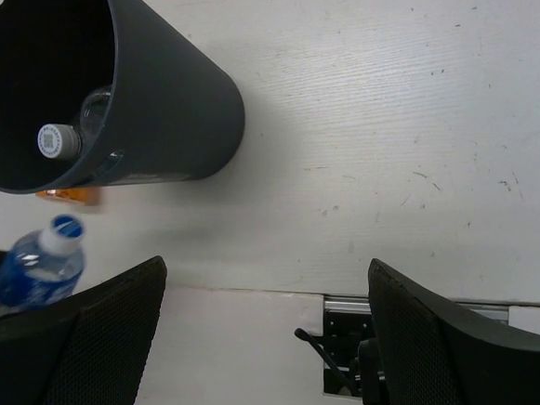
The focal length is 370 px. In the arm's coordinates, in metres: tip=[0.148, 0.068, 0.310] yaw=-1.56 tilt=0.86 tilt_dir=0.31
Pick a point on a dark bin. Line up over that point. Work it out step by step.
Dark bin: at (52, 49)
Going straight down, the gripper lands at: (357, 222)
Offset right in the image ~ -0.270 m
Offset up in the image ~ 0.167 m
Image right, in the arm's axes = (cos(yaw), sin(yaw)) = (cos(-1.56), sin(-1.56)) = (0.011, -1.000)
Image up, in the arm's axes = (-sin(yaw), cos(yaw)) = (1.000, 0.011)
Move = offset right * image right + offset up * image up = -0.270 * (0.011, -1.000) + 0.167 * (1.000, 0.011) = (0.164, 0.272) m
Target = tip + move = (0.148, 0.068) + (0.164, 0.272) = (0.312, 0.340) m
Distance to move = sqrt(0.164**2 + 0.272**2) = 0.318 m
Already lined up (within 0.02 m)? 0.318 >= 0.02, so no
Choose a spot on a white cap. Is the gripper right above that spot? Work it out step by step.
White cap: at (59, 141)
Going straight down, the gripper lands at: (357, 222)
Offset right in the image ~ -0.228 m
Offset up in the image ~ 0.073 m
Image right, in the arm's axes = (cos(yaw), sin(yaw)) = (cos(-1.56), sin(-1.56)) = (0.011, -1.000)
Image up, in the arm's axes = (-sin(yaw), cos(yaw)) = (1.000, 0.011)
Move = offset right * image right + offset up * image up = -0.228 * (0.011, -1.000) + 0.073 * (1.000, 0.011) = (0.070, 0.229) m
Target = tip + move = (0.148, 0.068) + (0.070, 0.229) = (0.218, 0.297) m
Distance to move = sqrt(0.070**2 + 0.229**2) = 0.239 m
Lined up (within 0.02 m)? 0.239 >= 0.02, so no
